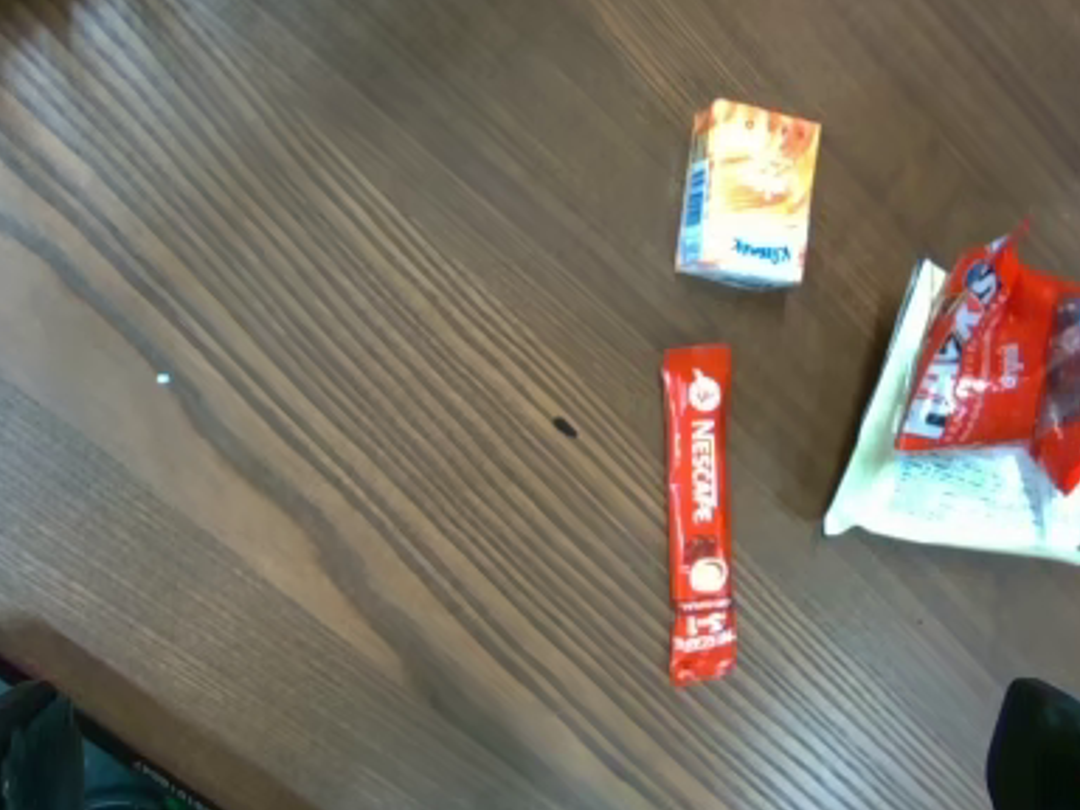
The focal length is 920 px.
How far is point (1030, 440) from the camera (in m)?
0.405
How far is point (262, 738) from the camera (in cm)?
37.5
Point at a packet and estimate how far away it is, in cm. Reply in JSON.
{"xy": [1044, 347], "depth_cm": 39.4}
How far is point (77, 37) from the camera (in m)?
0.343
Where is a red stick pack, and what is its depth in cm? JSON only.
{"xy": [698, 367], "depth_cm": 41.3}
